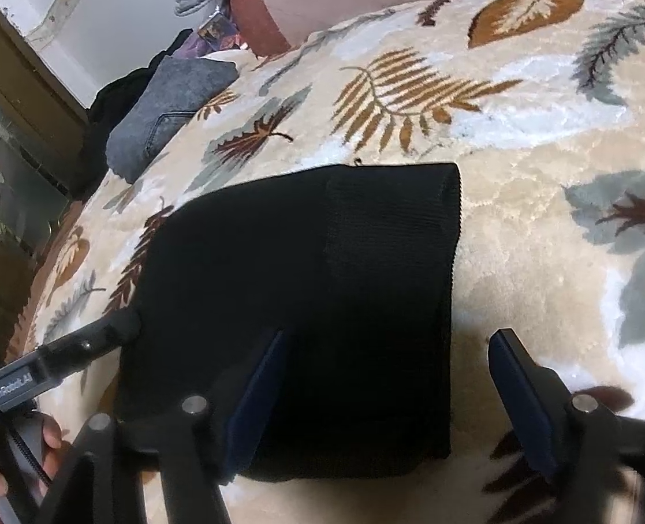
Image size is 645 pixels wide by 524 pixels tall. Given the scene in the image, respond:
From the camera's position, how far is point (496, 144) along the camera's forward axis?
186 millimetres

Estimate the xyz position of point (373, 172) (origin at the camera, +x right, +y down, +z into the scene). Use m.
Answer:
(0.020, -0.036, 0.141)

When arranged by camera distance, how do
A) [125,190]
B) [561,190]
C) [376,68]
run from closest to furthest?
[561,190] < [376,68] < [125,190]

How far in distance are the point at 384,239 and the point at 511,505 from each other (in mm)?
118

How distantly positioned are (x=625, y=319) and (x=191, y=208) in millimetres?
229

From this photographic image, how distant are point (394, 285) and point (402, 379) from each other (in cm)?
3.5

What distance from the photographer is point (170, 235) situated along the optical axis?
7.95 inches

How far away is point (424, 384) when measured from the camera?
11.6cm

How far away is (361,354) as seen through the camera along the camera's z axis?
0.125 meters

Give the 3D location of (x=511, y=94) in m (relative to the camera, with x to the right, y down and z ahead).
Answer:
(0.127, -0.117, 0.200)

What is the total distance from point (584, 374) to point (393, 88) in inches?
10.17

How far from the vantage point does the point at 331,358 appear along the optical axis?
12.8 centimetres

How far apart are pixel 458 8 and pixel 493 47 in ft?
0.419

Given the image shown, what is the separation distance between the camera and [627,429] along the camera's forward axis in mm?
54

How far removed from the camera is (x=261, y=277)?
154 mm

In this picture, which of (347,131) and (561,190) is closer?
(561,190)

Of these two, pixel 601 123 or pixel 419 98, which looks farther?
pixel 419 98

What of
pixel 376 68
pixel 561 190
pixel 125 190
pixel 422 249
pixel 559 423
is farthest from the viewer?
pixel 125 190

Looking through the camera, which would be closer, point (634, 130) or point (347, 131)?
point (634, 130)

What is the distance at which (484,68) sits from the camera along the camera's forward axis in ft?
0.749

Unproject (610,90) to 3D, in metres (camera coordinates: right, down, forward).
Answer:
(0.186, -0.114, 0.157)

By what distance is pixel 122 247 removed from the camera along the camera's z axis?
390 mm

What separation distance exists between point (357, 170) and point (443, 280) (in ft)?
0.190
